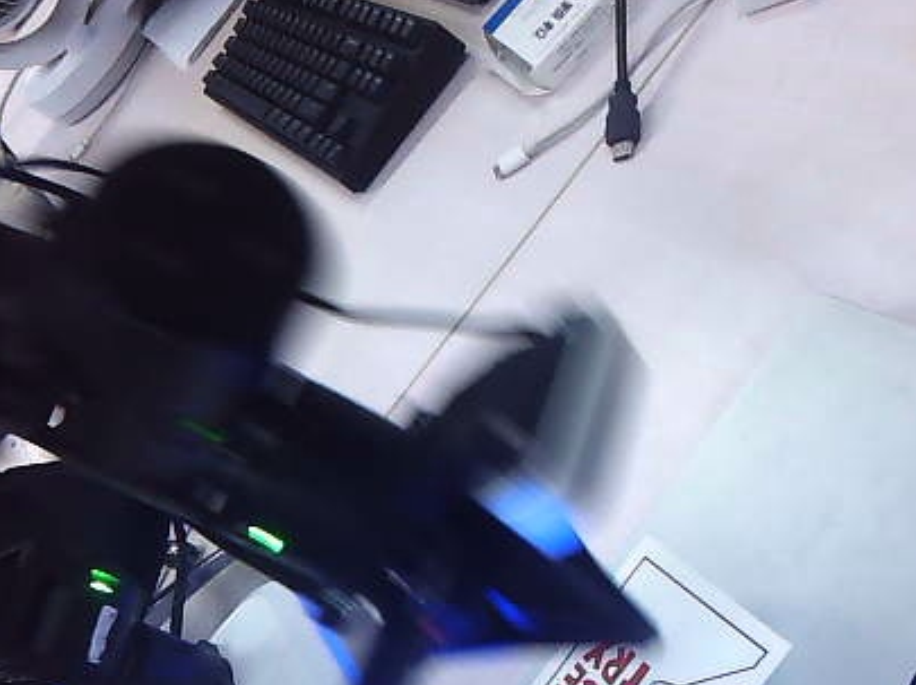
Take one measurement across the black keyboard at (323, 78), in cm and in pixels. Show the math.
Actual size ≈ 13.3 cm
Opposite edges: (282, 142), (372, 4)
Size in the image = sqrt((372 - 282)^2 + (142 - 4)^2) = 165 px
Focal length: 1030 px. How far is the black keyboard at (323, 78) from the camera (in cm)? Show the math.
Depth = focal length * actual size / size in the image = 1030 * 13.3 / 165 = 83.0 cm
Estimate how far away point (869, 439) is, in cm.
41.1
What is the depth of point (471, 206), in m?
0.688
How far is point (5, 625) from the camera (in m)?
0.486
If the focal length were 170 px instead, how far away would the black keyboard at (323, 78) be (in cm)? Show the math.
Depth = focal length * actual size / size in the image = 170 * 13.3 / 165 = 13.7 cm
